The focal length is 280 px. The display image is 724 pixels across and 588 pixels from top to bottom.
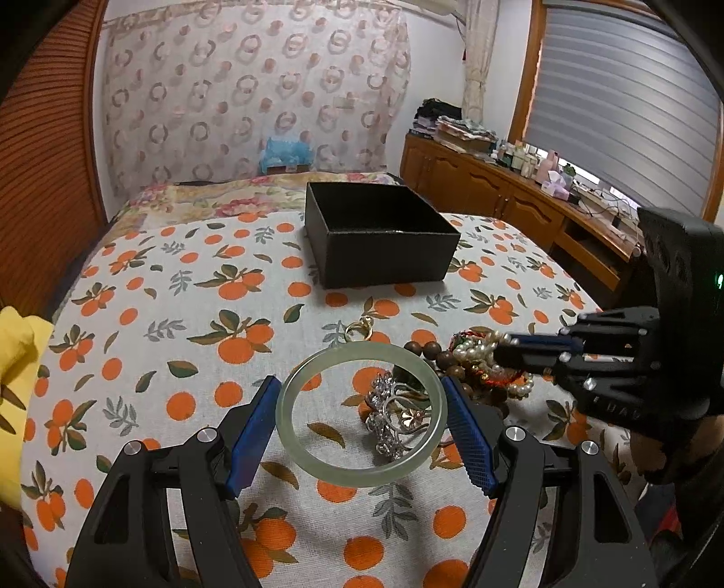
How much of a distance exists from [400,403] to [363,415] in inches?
1.05

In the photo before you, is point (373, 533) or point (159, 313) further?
point (159, 313)

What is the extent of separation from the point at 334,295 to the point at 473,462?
0.188 meters

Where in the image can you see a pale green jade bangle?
[362, 350]

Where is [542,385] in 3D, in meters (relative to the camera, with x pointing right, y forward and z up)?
(0.157, 0.199, -0.067)

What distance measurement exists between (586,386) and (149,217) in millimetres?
1280

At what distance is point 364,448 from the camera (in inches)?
5.83

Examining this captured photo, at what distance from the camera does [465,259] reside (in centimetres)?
32.7

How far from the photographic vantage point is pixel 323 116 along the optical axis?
5.575 ft

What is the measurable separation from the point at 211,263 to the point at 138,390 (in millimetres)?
151

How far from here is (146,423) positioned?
0.416 ft

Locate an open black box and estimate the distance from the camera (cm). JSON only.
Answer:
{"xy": [380, 253], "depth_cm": 23.5}

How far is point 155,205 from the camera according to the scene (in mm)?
911

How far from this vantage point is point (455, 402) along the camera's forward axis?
9.6 cm

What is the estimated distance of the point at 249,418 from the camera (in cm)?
8.6

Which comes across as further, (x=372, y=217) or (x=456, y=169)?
(x=456, y=169)

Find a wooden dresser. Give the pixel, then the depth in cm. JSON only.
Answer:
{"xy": [497, 190], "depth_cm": 136.8}

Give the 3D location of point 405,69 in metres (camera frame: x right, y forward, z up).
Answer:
(0.340, 1.566, 1.863)

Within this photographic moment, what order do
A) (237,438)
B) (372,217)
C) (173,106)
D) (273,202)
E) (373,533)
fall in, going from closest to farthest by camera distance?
(237,438) < (373,533) < (372,217) < (273,202) < (173,106)

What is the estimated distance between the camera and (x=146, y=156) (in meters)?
1.313
